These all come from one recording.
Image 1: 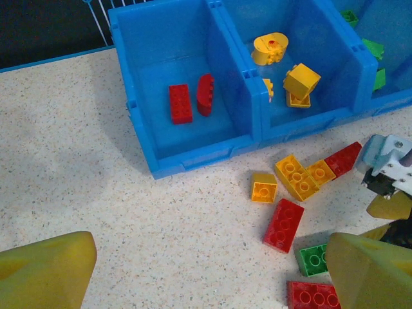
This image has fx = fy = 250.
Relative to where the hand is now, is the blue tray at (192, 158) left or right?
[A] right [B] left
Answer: B
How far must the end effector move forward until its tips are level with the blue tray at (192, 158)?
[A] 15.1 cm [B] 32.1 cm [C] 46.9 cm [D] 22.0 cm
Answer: D
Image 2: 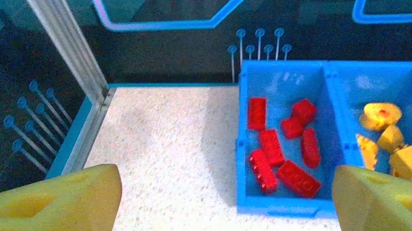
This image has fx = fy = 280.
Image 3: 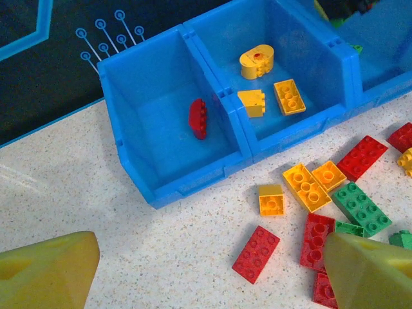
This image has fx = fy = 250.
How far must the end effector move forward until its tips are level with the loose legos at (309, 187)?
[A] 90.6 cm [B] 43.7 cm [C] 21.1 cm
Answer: C
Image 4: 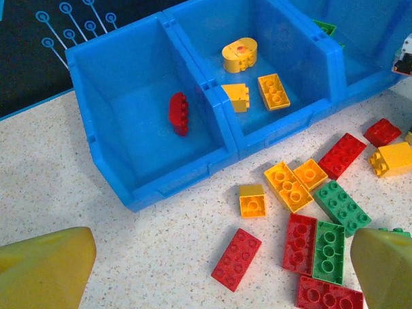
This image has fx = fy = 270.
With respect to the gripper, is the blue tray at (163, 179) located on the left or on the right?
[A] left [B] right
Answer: A
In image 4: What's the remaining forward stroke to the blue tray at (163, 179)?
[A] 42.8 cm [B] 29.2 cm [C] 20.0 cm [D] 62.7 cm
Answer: C
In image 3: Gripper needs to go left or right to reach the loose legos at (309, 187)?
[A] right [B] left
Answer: A
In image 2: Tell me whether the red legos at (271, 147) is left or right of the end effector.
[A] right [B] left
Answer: A
